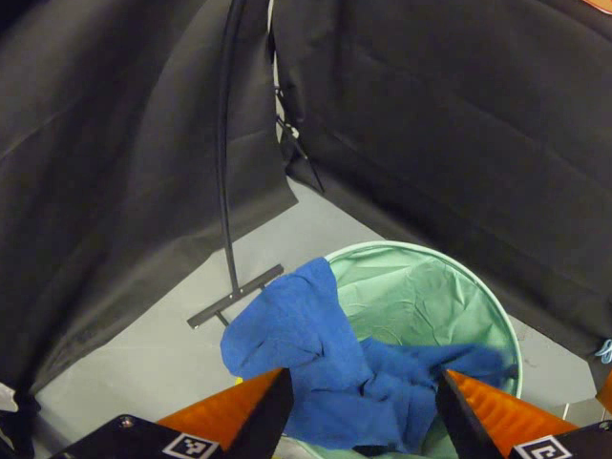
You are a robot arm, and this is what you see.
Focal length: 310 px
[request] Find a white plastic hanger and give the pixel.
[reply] no white plastic hanger in this image
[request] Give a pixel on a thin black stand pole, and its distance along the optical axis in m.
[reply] <221, 137>, 0.424 m
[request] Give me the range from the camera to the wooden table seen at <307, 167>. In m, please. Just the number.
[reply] wooden table not visible
